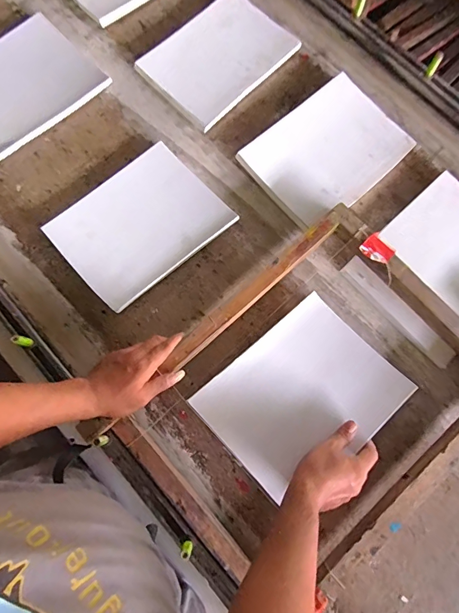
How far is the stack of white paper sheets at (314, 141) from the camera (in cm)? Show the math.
Opposite edges: (271, 198), (376, 106)
True size ≈ 25.6 cm
Apparent size = √((376 - 271)² + (198 - 106)²) = 140 px
Focal length ≈ 400 px
Distance = focal length × true size / apparent size = 400 × 25.6 / 140 = 73.1 cm
